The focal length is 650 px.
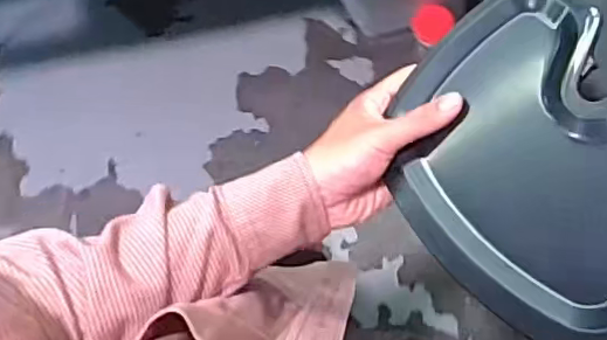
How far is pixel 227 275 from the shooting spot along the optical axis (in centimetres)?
47.2

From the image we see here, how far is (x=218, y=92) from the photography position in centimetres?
174.5

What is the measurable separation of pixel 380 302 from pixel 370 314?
0.037 metres

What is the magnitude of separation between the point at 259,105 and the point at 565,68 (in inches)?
52.06

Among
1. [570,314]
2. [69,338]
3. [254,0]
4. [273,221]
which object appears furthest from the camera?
[254,0]

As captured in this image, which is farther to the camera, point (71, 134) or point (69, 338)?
point (71, 134)

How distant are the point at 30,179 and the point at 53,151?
84mm

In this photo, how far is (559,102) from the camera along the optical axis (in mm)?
419

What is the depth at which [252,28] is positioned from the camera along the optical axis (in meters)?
1.757

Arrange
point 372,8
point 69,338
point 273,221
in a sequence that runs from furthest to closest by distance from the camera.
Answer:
point 372,8
point 273,221
point 69,338

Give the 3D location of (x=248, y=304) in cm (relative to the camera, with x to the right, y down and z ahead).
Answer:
(-3.4, 9.1, 47.7)

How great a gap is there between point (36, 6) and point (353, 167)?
1695mm

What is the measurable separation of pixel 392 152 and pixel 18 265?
23.6 cm

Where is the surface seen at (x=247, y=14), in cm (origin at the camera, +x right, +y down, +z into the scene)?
(-14.2, -41.5, 176.3)

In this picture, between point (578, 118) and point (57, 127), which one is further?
point (57, 127)

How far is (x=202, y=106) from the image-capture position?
1.751 metres

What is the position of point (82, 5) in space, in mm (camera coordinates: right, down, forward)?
(-580, -453, 1895)

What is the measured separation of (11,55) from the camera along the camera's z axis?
192.8cm

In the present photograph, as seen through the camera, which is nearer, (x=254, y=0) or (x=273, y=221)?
(x=273, y=221)

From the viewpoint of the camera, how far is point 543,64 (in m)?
0.427

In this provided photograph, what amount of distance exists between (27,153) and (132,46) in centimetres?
37.0

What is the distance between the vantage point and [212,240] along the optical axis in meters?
0.454

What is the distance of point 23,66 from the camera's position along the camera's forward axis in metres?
1.895
